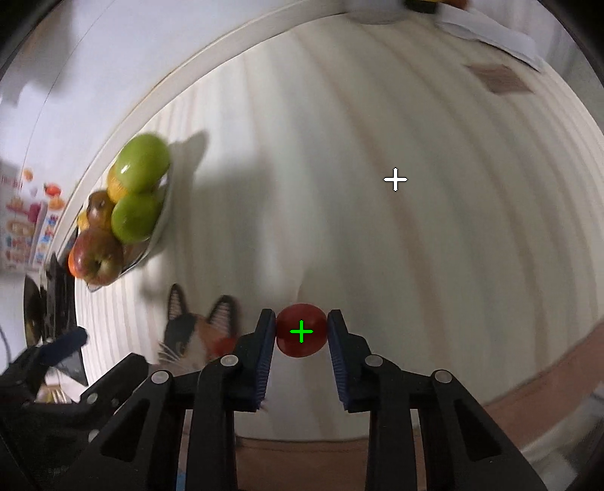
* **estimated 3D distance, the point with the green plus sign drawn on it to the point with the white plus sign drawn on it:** 0.108 metres
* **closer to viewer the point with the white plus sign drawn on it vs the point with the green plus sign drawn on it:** the point with the green plus sign drawn on it
